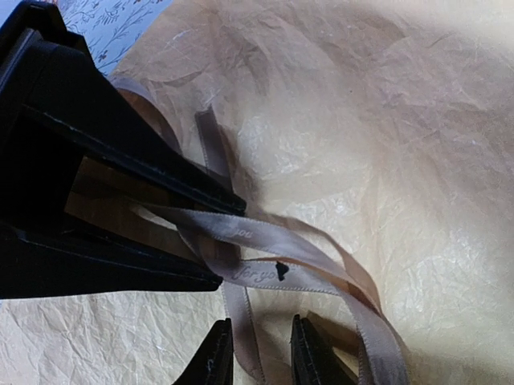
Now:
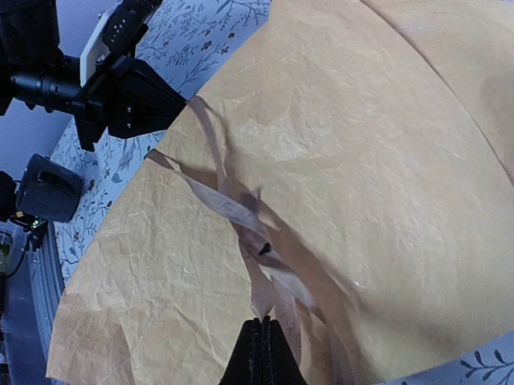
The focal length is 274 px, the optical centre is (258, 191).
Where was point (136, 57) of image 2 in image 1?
[64, 25]
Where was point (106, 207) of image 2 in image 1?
hidden
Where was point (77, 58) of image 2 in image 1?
out of view
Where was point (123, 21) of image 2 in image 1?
moved
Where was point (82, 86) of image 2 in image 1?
out of view
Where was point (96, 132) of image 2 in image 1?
moved
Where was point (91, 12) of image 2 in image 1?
out of view
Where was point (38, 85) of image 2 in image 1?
out of view
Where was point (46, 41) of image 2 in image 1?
moved
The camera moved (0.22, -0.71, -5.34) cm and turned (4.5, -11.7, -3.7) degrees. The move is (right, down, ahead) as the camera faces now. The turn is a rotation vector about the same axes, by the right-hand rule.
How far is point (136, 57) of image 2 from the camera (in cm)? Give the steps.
In image 1: (64, 25)
Lens distortion: too large to triangulate
Estimated depth ≈ 43.9 cm
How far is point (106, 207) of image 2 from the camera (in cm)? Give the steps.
In image 1: hidden, so can't triangulate
Estimated depth ≈ 29.7 cm
